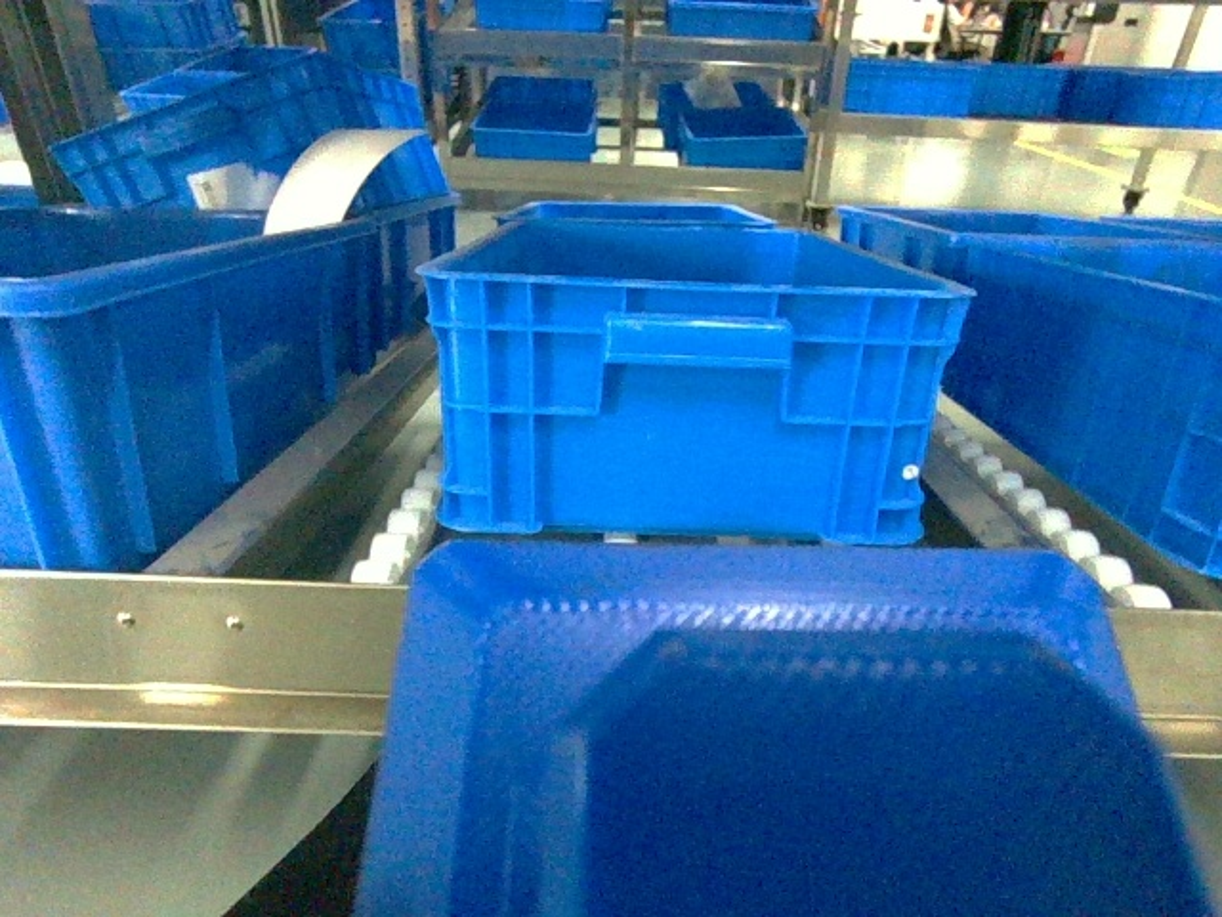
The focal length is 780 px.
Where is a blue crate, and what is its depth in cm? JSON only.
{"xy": [621, 354], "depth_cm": 42.6}
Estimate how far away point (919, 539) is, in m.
0.520
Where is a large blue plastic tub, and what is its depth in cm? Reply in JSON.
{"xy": [167, 362], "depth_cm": 43.5}
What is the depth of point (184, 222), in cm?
75.9
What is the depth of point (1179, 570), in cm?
49.1
